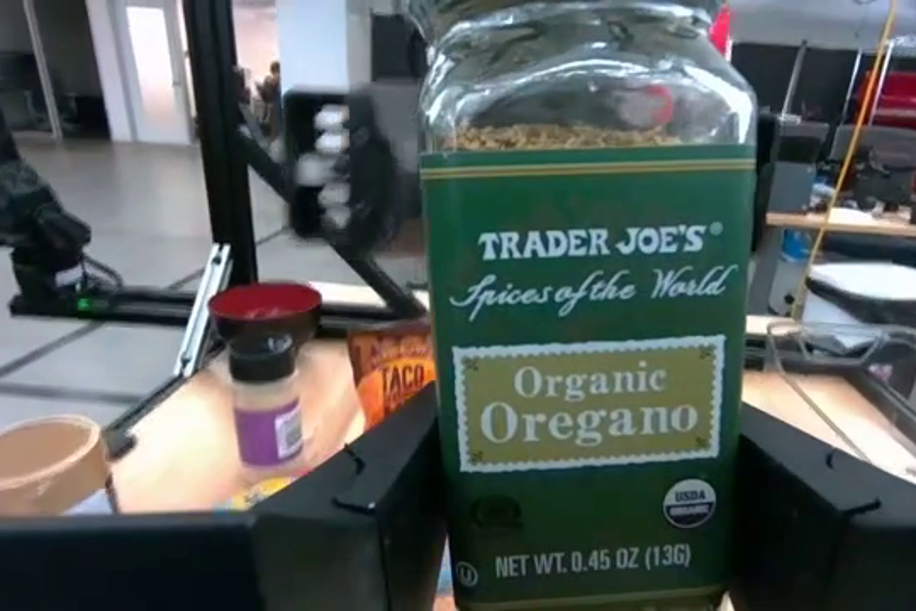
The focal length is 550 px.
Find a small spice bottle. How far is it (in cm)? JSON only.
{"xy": [268, 399], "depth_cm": 38.5}
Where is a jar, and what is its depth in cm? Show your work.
Position in the image: (589, 340)
Opposite edges: (431, 305), (745, 305)
Apparent span = 745 - 431 = 314 px
Real span ≈ 4.2 cm
Distance = focal length × real span / apparent span = 550 × 4.2 / 314 = 7.4 cm
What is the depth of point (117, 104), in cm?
484.2
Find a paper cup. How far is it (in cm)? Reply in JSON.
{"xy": [38, 467], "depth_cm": 26.2}
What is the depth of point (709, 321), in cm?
7.2
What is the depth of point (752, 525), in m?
0.077
